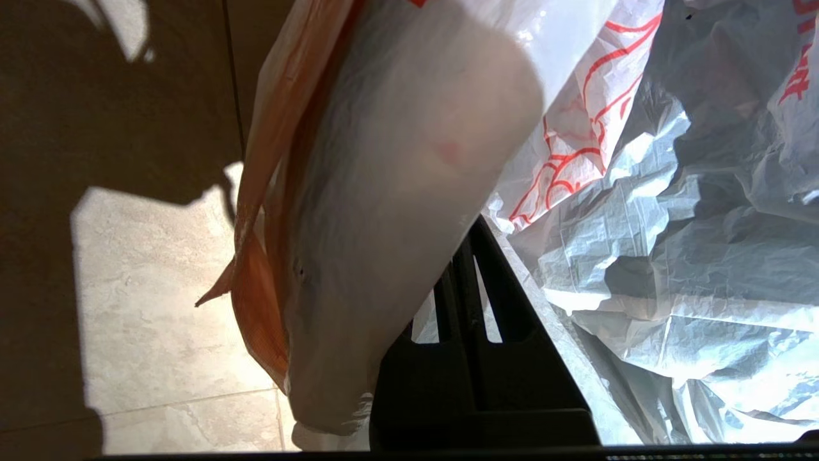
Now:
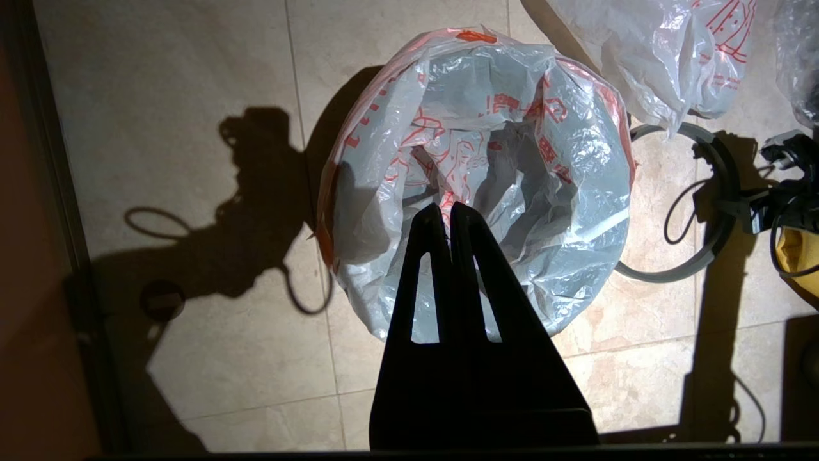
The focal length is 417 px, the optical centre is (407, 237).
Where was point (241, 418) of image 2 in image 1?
[126, 421]
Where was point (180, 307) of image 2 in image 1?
out of view
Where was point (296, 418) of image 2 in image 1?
[212, 417]
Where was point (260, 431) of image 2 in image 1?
[157, 434]
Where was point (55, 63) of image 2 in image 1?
out of view
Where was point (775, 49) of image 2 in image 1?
out of view
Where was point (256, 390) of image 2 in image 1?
[148, 387]
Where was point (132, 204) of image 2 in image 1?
out of view
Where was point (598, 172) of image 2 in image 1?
out of view
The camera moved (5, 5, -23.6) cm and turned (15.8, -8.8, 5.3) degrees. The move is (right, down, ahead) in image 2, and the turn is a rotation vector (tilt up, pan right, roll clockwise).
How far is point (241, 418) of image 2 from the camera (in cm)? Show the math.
Match in image 1: (126, 421)
Lens distortion: small
Corrected for the turn = (126, 421) rotated by (-15.8, 8.8, -5.3) degrees = (195, 582)
Shift in y = 582 − 418 = 164 px
Pixels from centre = 582 − 237 = 345 px
Depth = (focal length × move down − pixels from centre × move ahead) / shift = (417 × 5 − 345 × (-23.6)) / 164 = (2085 − (-8142)) / 164 = 10227 / 164 = 62.4 cm
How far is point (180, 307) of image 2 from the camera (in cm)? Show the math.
Match in image 1: out of view, so can't triangulate
Estimated depth ≈ 58.9 cm
